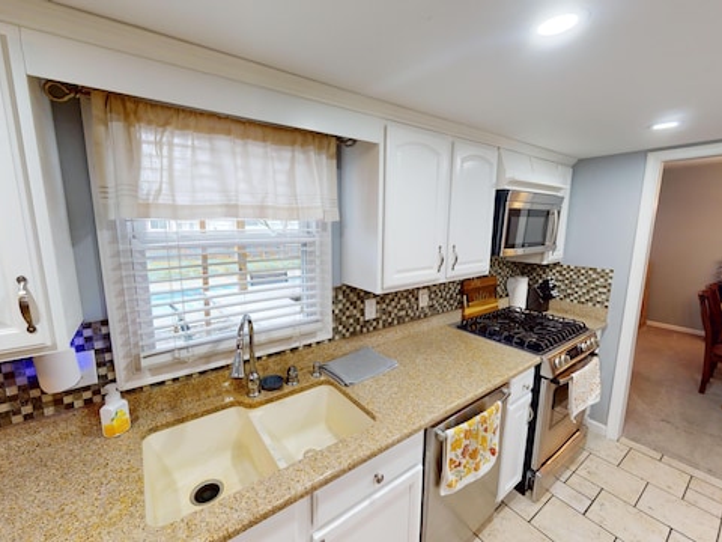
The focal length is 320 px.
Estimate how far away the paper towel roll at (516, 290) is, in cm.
249.0
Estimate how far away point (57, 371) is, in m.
1.011
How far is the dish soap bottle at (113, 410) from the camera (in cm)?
106.5
